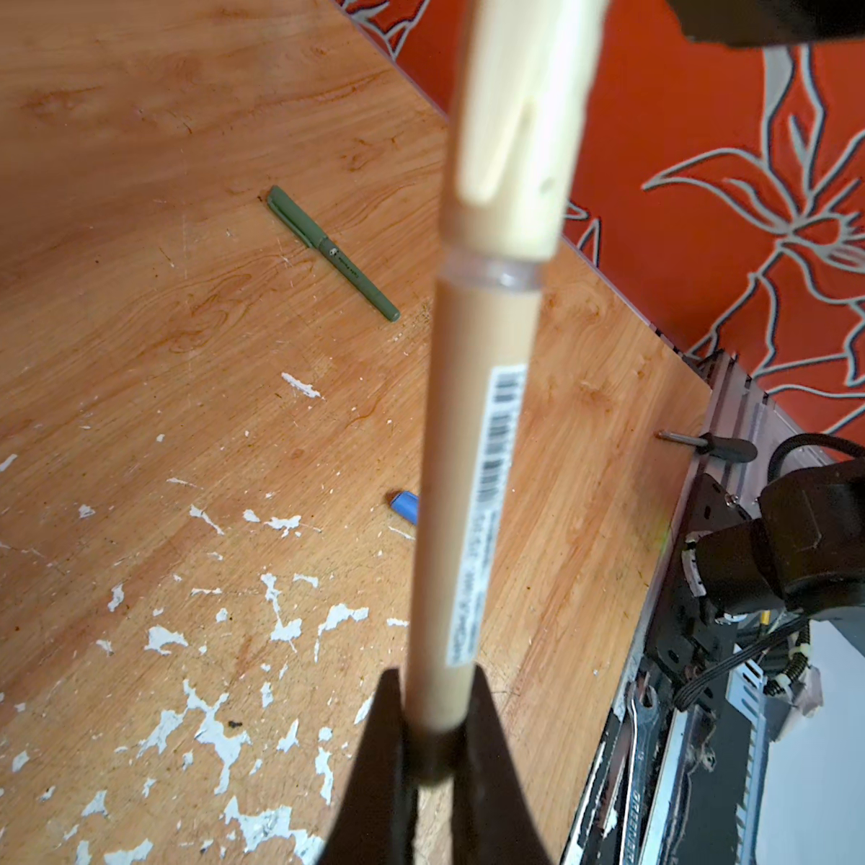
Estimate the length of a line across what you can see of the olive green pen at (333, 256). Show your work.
Actual size ≈ 13.8 cm
Edge pixels: (269, 192), (397, 319)
Apparent size = √((397 − 269)² + (319 − 192)²) = 180 px
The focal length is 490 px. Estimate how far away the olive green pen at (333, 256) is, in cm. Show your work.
Depth = focal length × actual size ÷ apparent size = 490 × 13.8 ÷ 180 = 37.6 cm
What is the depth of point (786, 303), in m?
0.553
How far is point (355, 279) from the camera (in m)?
0.387
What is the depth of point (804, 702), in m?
0.400
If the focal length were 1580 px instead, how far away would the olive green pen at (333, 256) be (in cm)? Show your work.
Depth = focal length × actual size ÷ apparent size = 1580 × 13.8 ÷ 180 = 121.1 cm
